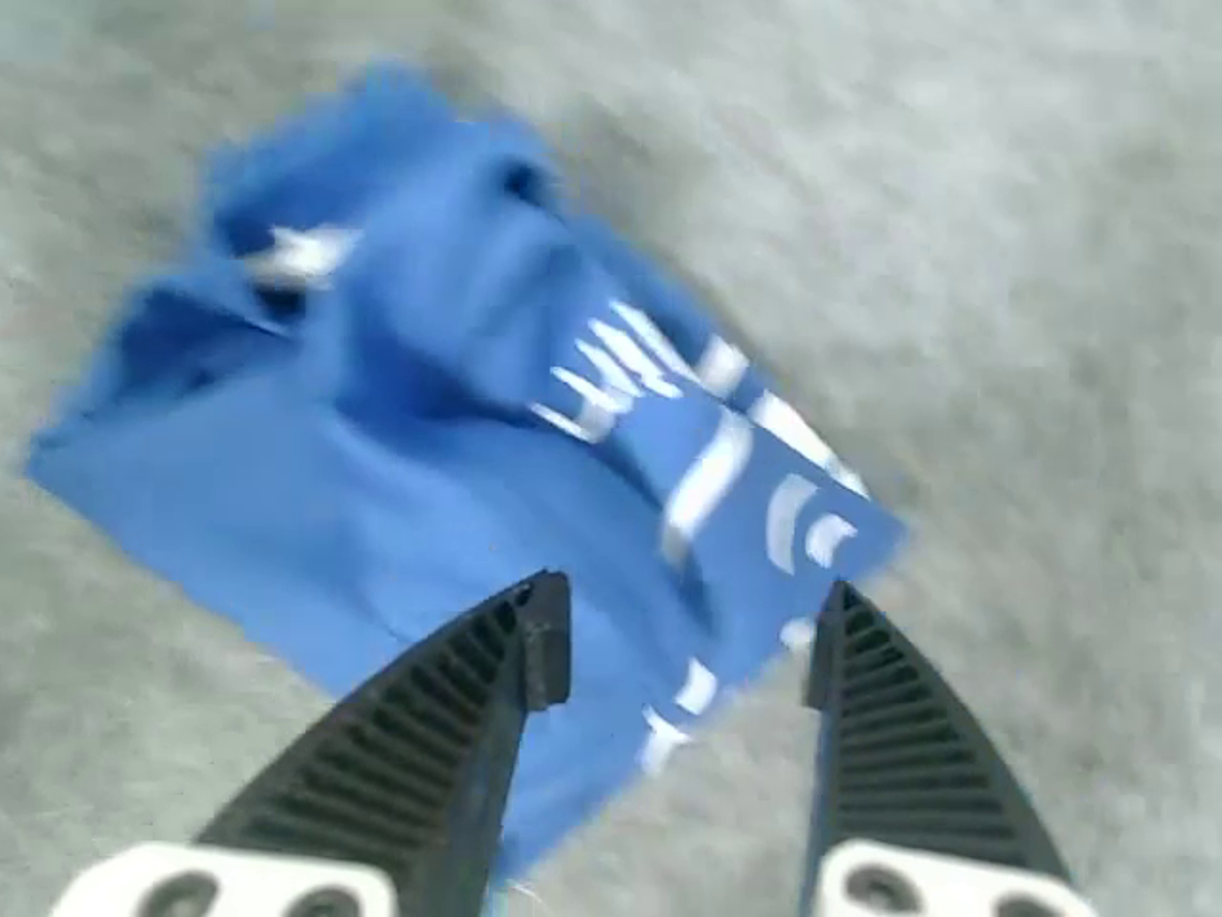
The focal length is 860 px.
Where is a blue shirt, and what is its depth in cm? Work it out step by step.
Pixel: (442, 442)
Edge pixels: (200, 234), (731, 695)
Size in pixels = √((731 - 200)² + (695 - 234)²) = 703 px
Actual size ≈ 15.9 cm
Distance = focal length · actual size / size in pixels = 860 · 15.9 / 703 = 19.5 cm
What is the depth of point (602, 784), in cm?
22.3
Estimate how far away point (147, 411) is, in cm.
18.5
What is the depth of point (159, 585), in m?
0.212
